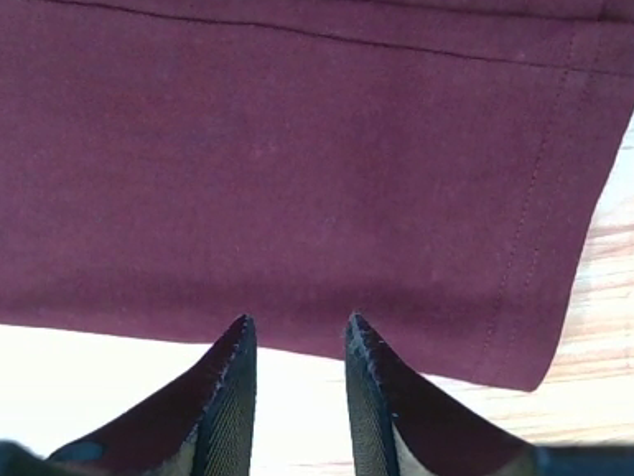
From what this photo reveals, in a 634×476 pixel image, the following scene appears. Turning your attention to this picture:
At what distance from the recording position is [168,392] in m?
0.097

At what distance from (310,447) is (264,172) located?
0.390ft

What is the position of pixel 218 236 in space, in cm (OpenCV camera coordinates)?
(-3.2, -0.1, 20.4)

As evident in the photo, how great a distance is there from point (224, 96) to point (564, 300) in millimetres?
122

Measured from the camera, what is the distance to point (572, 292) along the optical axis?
8.18 inches

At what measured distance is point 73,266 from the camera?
0.214 metres

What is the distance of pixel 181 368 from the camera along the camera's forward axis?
23.8cm

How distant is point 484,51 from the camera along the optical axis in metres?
0.171

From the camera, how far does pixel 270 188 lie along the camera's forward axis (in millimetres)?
195

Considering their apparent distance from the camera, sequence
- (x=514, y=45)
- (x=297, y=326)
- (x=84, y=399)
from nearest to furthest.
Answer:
(x=514, y=45)
(x=297, y=326)
(x=84, y=399)

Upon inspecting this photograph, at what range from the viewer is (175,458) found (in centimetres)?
6.9

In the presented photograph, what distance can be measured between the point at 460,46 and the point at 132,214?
11.1cm

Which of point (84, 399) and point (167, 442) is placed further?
point (84, 399)

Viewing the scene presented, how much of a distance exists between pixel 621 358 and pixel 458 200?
8.5cm

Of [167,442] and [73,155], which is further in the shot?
[73,155]

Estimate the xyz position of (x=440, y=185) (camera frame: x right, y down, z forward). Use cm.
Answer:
(3.6, -1.6, 19.0)

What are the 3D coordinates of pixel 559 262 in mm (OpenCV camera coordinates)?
(74, 8, 197)

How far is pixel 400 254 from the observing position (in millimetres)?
202

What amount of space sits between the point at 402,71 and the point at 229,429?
11.6 centimetres

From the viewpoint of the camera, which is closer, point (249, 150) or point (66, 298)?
point (249, 150)

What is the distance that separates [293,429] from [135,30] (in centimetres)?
15.5

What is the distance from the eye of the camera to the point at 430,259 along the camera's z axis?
0.202 meters

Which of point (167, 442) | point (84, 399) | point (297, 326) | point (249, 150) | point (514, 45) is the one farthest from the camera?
point (84, 399)
